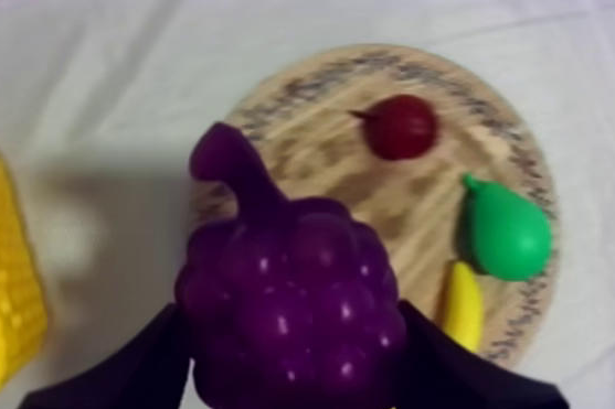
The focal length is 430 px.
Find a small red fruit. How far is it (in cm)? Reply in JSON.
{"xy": [402, 124], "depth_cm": 31.6}
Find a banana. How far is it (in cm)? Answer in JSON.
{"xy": [464, 307], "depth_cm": 32.5}
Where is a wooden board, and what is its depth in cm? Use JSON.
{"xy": [402, 194], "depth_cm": 34.9}
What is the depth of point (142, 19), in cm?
35.0
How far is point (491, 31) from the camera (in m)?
0.359
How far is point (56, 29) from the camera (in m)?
0.347
